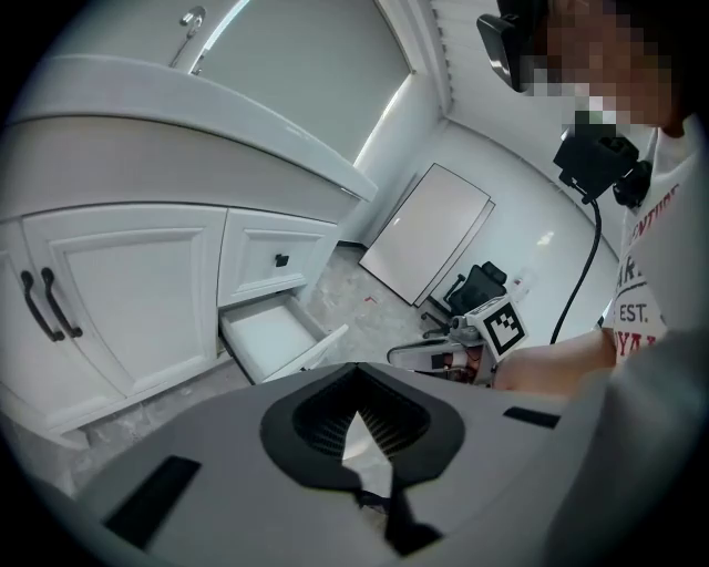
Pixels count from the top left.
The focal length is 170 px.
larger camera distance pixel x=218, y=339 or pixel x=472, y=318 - pixel x=218, y=339
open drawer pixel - x=275, y=338
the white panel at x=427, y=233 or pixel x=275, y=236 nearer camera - pixel x=275, y=236
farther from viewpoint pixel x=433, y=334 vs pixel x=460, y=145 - pixel x=460, y=145
